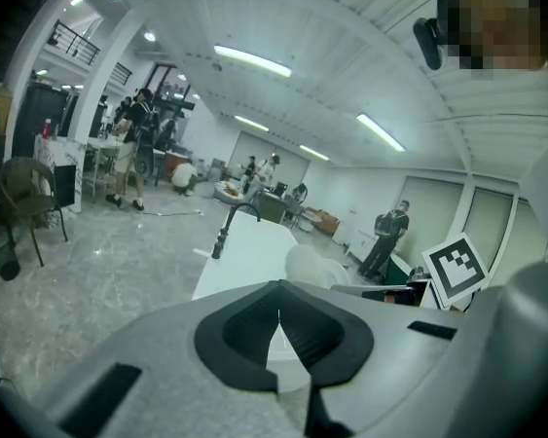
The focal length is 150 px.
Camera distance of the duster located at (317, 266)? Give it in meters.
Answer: 0.225 m.
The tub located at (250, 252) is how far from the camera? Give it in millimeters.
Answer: 975 mm.
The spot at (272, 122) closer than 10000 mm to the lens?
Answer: Yep.
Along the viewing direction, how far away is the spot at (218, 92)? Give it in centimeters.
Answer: 324.6 cm.
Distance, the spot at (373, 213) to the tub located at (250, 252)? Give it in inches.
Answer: 154.5 in.
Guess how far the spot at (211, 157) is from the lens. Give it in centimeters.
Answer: 523.2 cm.
